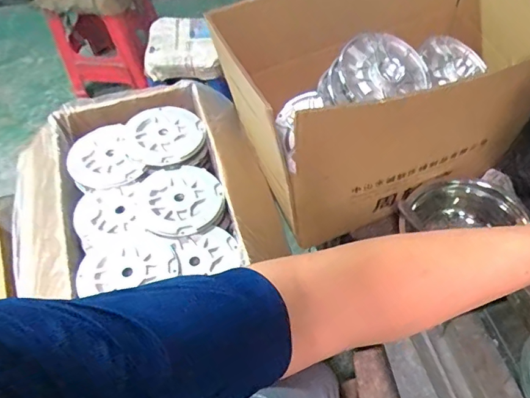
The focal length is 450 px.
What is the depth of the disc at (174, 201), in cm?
72.9
